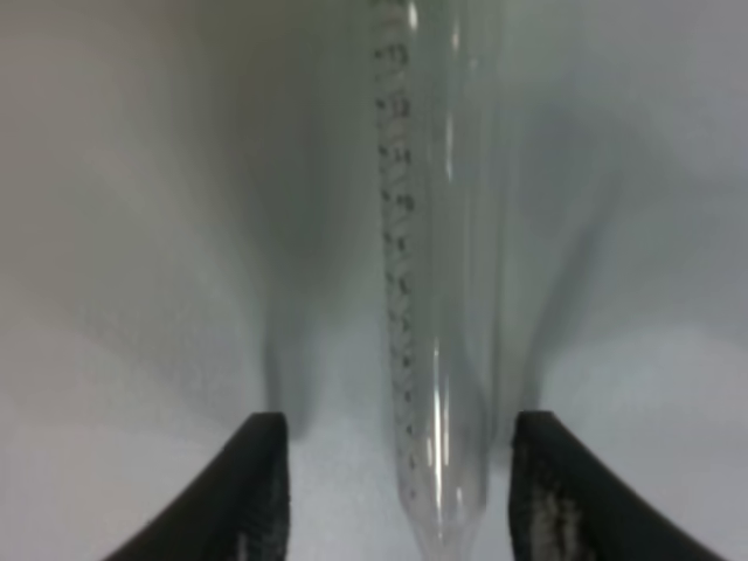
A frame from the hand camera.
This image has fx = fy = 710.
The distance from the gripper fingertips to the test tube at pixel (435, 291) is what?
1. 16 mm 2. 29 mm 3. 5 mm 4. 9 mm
2. 29 mm
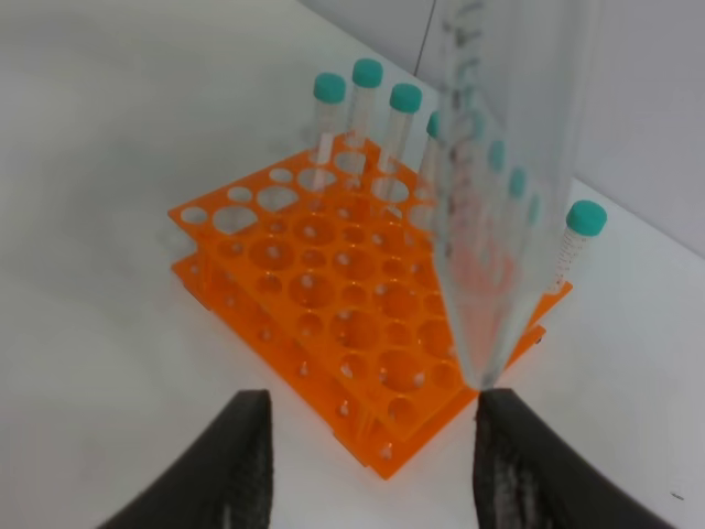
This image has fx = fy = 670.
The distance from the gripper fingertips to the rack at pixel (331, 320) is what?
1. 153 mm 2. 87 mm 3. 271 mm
3. 271 mm
